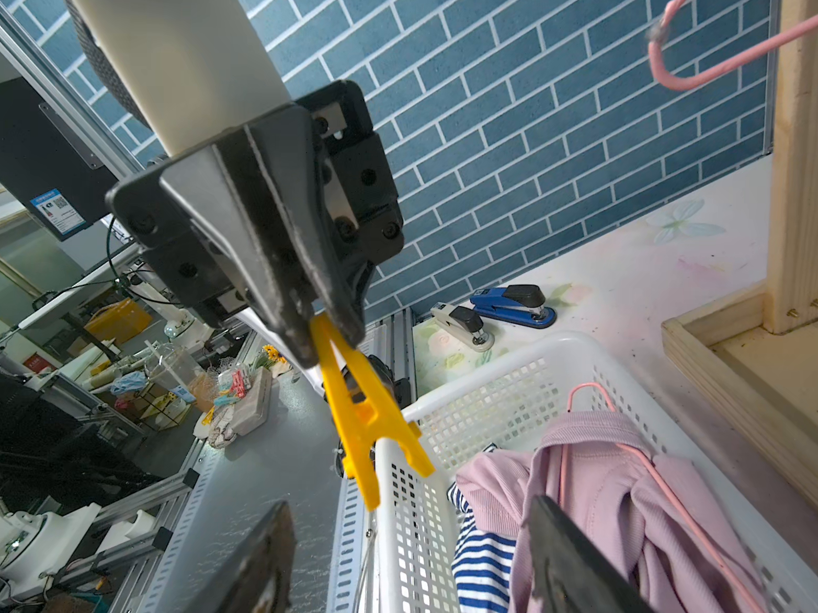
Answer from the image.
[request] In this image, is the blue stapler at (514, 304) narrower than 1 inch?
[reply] no
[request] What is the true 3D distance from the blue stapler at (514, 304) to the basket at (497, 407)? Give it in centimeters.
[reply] 21.4 centimeters
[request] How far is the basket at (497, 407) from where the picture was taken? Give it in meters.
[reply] 0.416 meters
